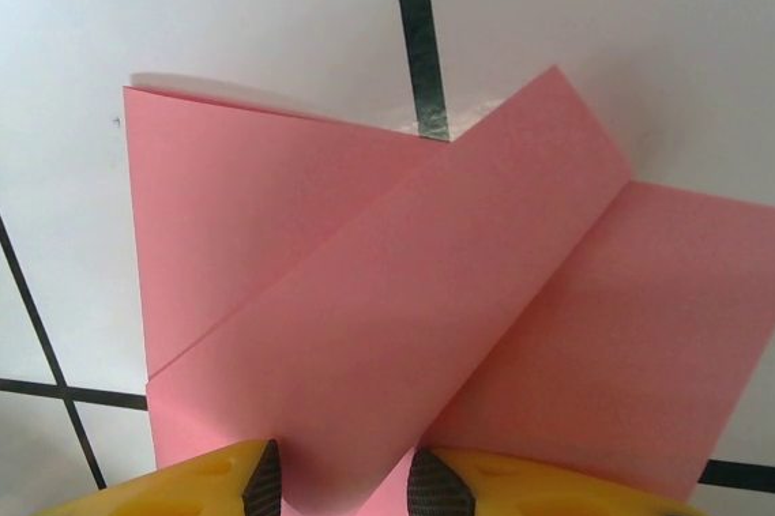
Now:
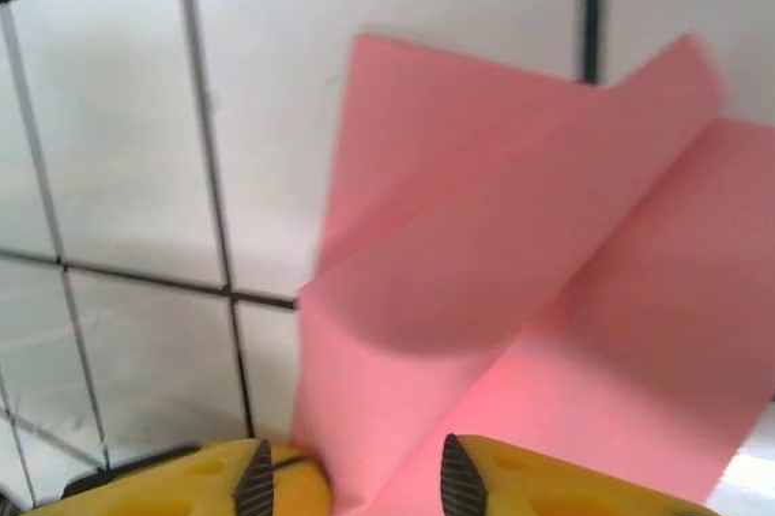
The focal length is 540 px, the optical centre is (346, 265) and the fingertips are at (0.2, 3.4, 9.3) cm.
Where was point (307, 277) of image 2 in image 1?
[142, 374]
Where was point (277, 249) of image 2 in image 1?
[99, 348]
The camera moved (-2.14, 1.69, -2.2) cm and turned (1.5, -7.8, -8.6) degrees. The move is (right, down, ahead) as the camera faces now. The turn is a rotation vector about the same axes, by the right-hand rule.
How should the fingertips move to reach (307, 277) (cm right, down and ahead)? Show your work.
Same point in image 1: (142, 374)
Lens distortion: small
With the camera's turn undone = (142, 374) rotated by (-1.5, 7.8, 8.6) degrees = (207, 359)
Parallax in x = 207 - 307 = -100 px
Pixels from centre = 207 - 346 = -139 px
Depth = (focal length * move right - pixels from centre * move ahead) / parallax = (540 * (-2.14) - (-139) * (-2.2)) / (-100) = (-1155.6 - 305.8) / (-100) = -1461.4 / (-100) = 14.6 cm
Right of the camera = (x - centre x) * depth / focal length = (307 - 346) * 14.6 / 540 = -1.1 cm
Down from the camera = (y - centre y) * depth / focal length = (277 - 265) * 14.6 / 540 = 0.3 cm
From the fingertips = (right, down, depth) - fingertips = (-1.1, 0.3, 14.6) - (0.2, 3.4, 9.3) = (-1.3, -3.1, 5.3) cm
Is that point where the fingertips would close? no
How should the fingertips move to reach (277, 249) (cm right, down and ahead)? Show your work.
Same point in image 1: (99, 348)
Lens distortion: small
With the camera's turn undone = (99, 348) rotated by (-1.5, 7.8, 8.6) degrees = (172, 327)
Parallax in x = 172 - 277 = -105 px
Pixels from centre = 172 - 346 = -174 px
Depth = (focal length * move right - pixels from centre * move ahead) / parallax = (540 * (-2.14) - (-174) * (-2.2)) / (-105) = (-1155.6 - 382.8) / (-105) = -1538.4 / (-105) = 14.7 cm
Right of the camera = (x - centre x) * depth / focal length = (277 - 346) * 14.7 / 540 = -1.9 cm
Down from the camera = (y - centre y) * depth / focal length = (249 - 265) * 14.7 / 540 = -0.4 cm
From the fingertips = (right, down, depth) - fingertips = (-1.9, -0.4, 14.7) - (0.2, 3.4, 9.3) = (-2.1, -3.8, 5.4) cm
Is that point where the fingertips would close? no
